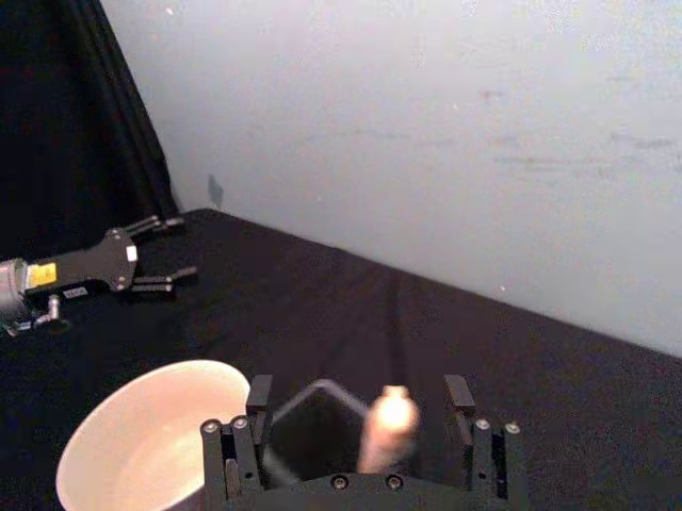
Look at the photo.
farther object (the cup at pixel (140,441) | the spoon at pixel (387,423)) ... cup
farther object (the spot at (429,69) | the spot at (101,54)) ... spot at (101,54)
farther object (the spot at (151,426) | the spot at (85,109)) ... spot at (85,109)
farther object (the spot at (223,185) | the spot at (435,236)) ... spot at (223,185)
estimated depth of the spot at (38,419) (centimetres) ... 40.9
